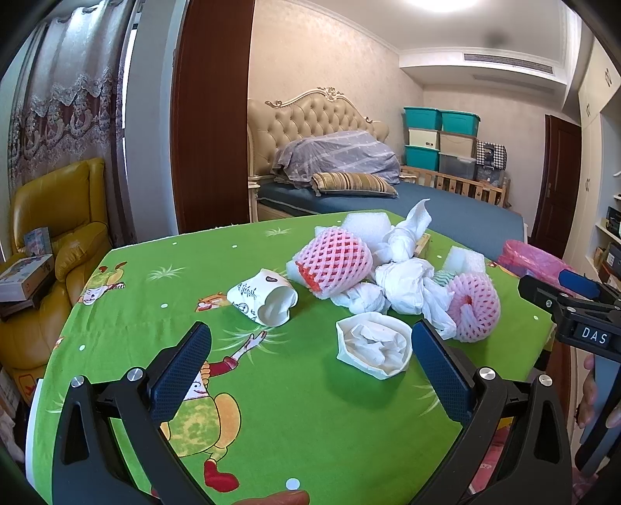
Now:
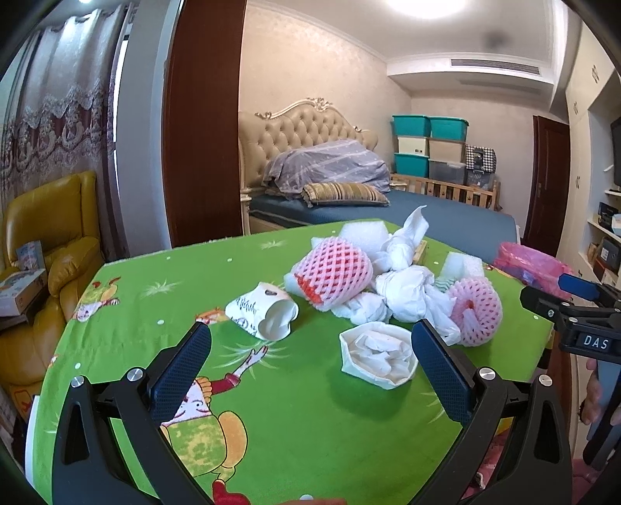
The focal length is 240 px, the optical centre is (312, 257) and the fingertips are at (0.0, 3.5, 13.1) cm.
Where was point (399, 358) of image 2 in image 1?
[393, 349]
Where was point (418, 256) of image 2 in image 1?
[420, 249]
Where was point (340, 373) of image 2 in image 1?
[335, 360]
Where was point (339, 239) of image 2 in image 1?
[340, 229]
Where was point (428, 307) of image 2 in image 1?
[425, 301]
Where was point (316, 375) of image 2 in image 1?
[312, 361]
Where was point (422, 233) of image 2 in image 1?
[424, 226]
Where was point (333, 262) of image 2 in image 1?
[333, 251]
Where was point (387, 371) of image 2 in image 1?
[381, 362]
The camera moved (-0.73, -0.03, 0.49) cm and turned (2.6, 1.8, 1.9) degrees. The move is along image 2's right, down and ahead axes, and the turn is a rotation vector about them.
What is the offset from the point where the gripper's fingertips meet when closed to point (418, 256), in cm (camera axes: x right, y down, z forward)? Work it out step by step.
Match in image 1: (420, 249)
Lens distortion: small
Without the rotation = (420, 249) rotated by (-2.6, -1.8, -1.9) degrees = (411, 257)
Shift in x = 411 - 418 = -7 px, too small to triangulate
Depth by eye ~ 33.7 cm
Right of the camera ~ 15.9 cm
Down from the camera ~ -0.1 cm
From the fingertips = (right, down, depth) - fingertips = (15.9, -0.1, 33.7) - (0.0, 3.5, 13.1) = (15.9, -3.6, 20.6) cm
If I closed now, would that point be between the fingertips? no
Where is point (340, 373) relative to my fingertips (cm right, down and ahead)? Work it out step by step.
Match in image 1: (335, 360)
Lens distortion: small
Without the rotation = (335, 360) rotated by (-2.6, -1.8, -1.9) degrees = (331, 372)
Shift in x = 331 - 340 = -9 px, too small to triangulate
Depth by eye ~ 20.8 cm
Right of the camera ~ 2.6 cm
Down from the camera ~ 11.0 cm
From the fingertips = (right, down, depth) - fingertips = (2.6, 11.0, 20.8) - (0.0, 3.5, 13.1) = (2.6, 7.5, 7.7) cm
If I closed now, would that point be between the fingertips? no
